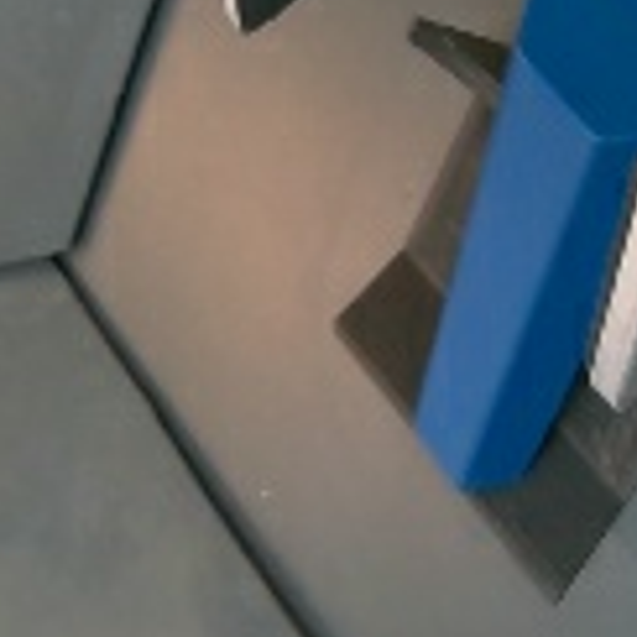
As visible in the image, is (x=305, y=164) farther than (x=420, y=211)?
Yes

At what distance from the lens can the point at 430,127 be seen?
341mm

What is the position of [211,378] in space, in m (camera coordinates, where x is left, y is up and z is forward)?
(0.054, -0.023, 0.429)

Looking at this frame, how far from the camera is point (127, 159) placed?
0.450 m

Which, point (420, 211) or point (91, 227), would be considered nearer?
point (420, 211)

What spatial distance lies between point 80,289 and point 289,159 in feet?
0.546

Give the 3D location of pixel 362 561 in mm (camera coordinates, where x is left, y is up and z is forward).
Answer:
(-21, -85, 383)

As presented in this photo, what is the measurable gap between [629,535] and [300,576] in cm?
16.6

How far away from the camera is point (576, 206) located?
0.189 metres

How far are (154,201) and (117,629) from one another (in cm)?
16.4

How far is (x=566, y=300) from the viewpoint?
220 mm

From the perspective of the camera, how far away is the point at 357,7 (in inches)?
14.03

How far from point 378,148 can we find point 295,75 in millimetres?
52

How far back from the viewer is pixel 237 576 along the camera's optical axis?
410 mm

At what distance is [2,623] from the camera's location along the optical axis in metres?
0.415

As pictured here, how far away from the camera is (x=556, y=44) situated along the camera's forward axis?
0.184 meters

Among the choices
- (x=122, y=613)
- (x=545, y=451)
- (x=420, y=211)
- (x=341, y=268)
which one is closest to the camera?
(x=545, y=451)

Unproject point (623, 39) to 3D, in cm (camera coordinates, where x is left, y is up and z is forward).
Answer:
(-7.2, 5.0, 18.7)

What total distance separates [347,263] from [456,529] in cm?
10.2

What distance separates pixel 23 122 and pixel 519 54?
330mm

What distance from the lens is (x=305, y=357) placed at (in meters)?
0.392

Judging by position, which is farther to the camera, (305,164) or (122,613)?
(122,613)

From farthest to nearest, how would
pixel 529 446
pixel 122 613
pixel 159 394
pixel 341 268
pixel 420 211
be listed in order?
pixel 159 394
pixel 122 613
pixel 341 268
pixel 420 211
pixel 529 446
